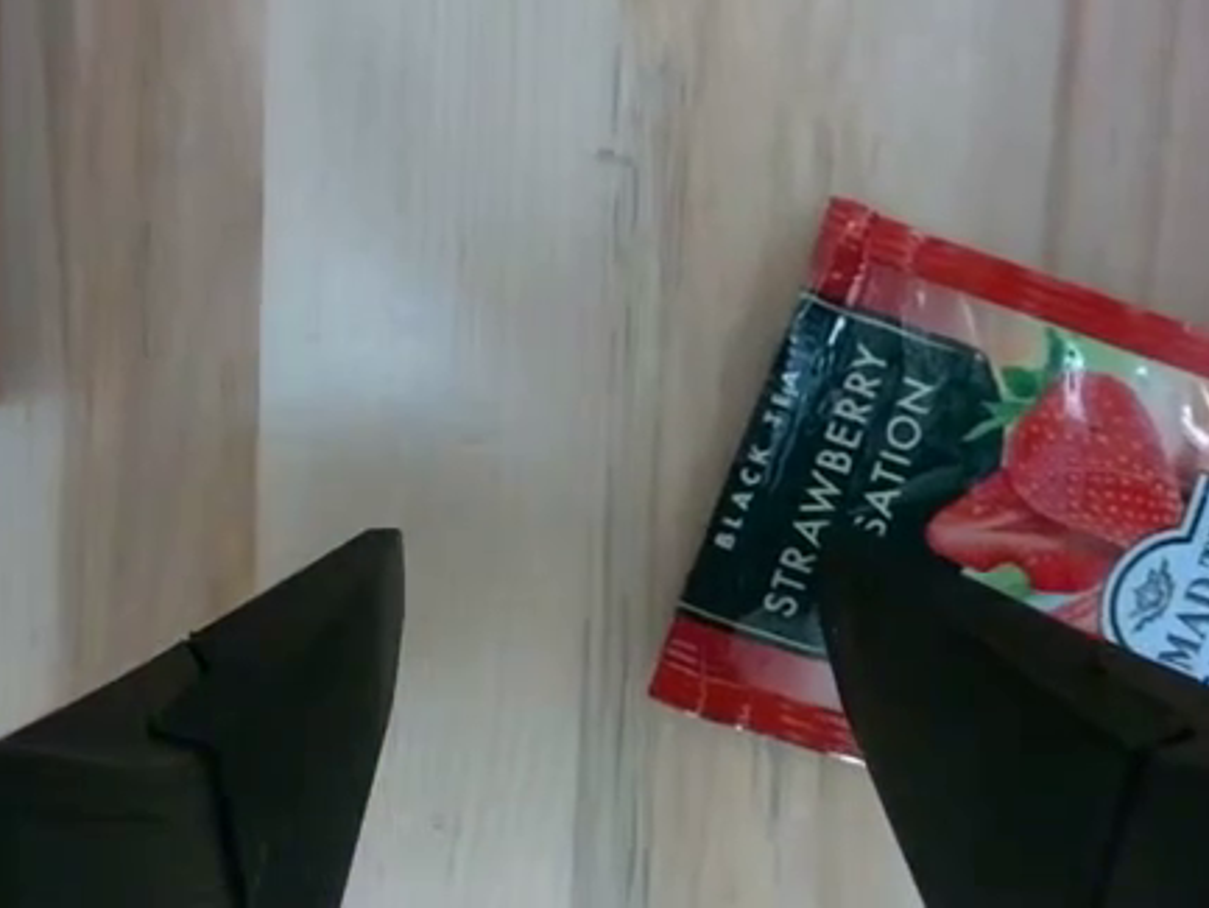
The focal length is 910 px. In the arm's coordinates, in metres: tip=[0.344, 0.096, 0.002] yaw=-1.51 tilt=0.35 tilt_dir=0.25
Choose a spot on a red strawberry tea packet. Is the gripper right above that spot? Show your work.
Red strawberry tea packet: pixel (1065, 448)
Spot straight below the gripper: (615, 561)
Gap right in the image ≈ 0.055 m
Gap up in the image ≈ 0.015 m
Image right, in the arm's axes = (cos(yaw), sin(yaw)) = (cos(-1.51), sin(-1.51)) = (0.061, -0.998)
Image up, in the arm's axes = (-sin(yaw), cos(yaw)) = (0.998, 0.061)
Move = gap right * image right + gap up * image up = 0.055 * (0.061, -0.998) + 0.015 * (0.998, 0.061) = (0.018, -0.054) m
New position = tip + move = (0.344, 0.096) + (0.018, -0.054) = (0.362, 0.042) m
Distance to move = sqrt(0.018^2 + (-0.054)^2) = 0.057 m
Lined up (within 0.02 m)? 0.057 >= 0.02, so no
